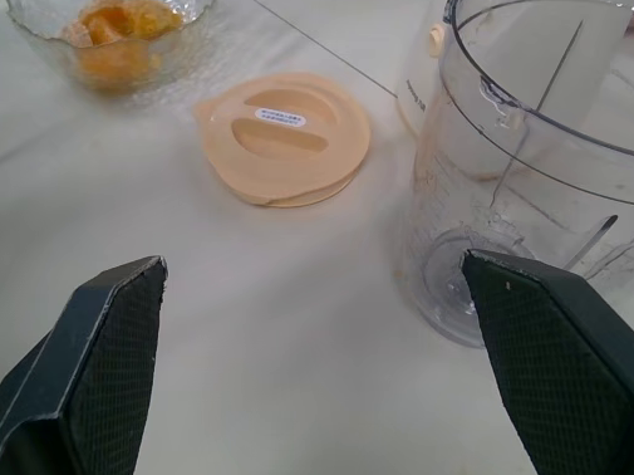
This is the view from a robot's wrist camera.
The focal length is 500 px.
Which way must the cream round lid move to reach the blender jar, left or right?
right

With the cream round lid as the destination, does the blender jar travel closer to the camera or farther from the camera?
farther

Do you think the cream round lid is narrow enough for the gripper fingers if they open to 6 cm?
no

